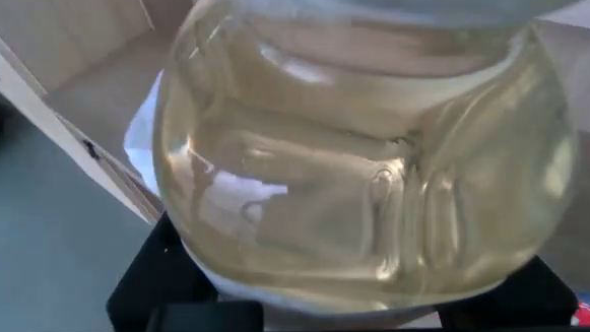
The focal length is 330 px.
[request] In terms of distance to the camera, which is greater: the spot at (85, 124) or the spot at (3, 217)?
[reply] The spot at (3, 217).
[request] Find the real distance, not the image one, between the spot at (23, 214) and the spot at (99, 214). Roughly is fine.
[reply] ~37cm
[request] Depth reading at the spot at (26, 68)? Roughly is fine.
[reply] Depth: 69cm.
[request] Could you work out the distance between the spot at (26, 68) and the spot at (85, 124)? Roughly is fine.
[reply] Roughly 19cm in a straight line.
